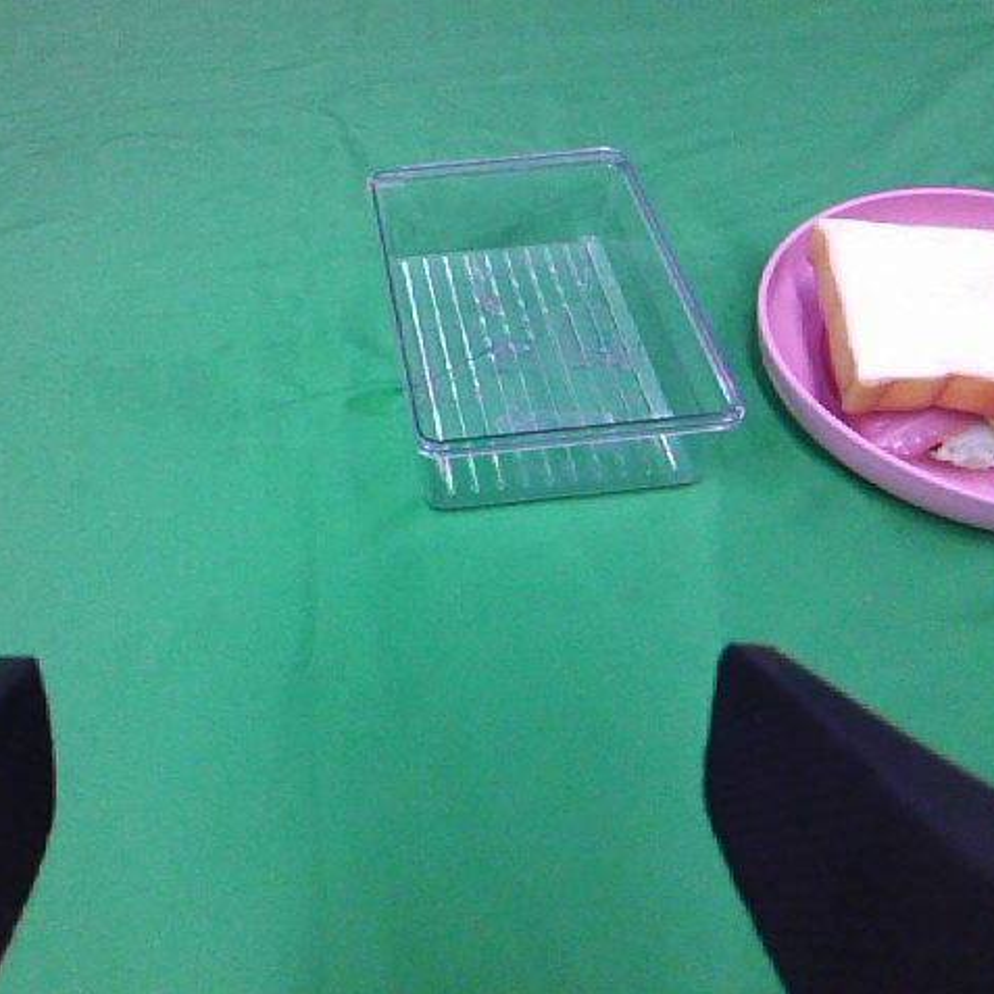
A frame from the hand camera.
> Would the gripper still be short of the slice @ (932,309) after advancing 0.2m in the direction it points? Reply YES or NO.
YES
> Along the gripper's pointing direction, how far is the fingertip plane from the plate @ (992,499) in m? Round it.
~0.27m
> How far left or right should I steer the arm to line up with the slice @ (932,309) in m? Round it.
0.24m to the right
> Looking at the image, is the plate @ (992,499) situated on the gripper's left or right?
Right
